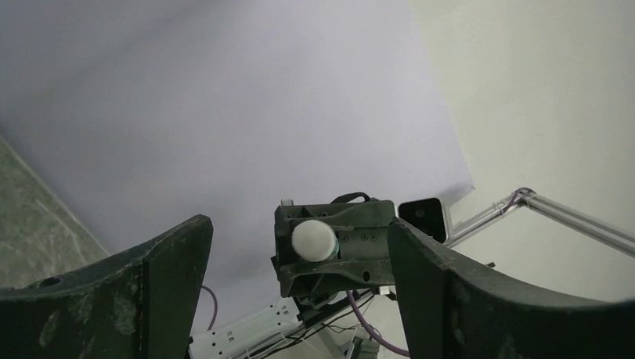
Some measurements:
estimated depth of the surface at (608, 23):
952 millimeters.
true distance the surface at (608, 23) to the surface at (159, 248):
1296 millimeters.
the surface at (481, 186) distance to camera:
1023 millimeters.
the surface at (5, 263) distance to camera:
519 millimeters.
